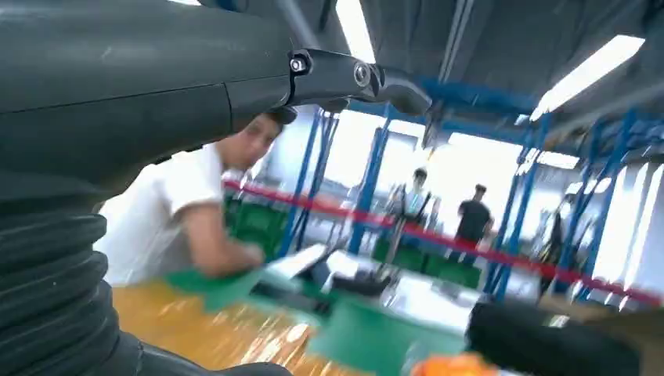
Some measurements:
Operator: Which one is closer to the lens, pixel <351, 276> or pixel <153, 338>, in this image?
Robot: pixel <153, 338>
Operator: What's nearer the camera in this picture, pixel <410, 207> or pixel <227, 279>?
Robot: pixel <227, 279>
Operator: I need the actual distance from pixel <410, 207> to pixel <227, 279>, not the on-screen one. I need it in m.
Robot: 2.776 metres
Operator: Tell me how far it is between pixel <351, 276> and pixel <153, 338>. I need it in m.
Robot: 0.473 metres
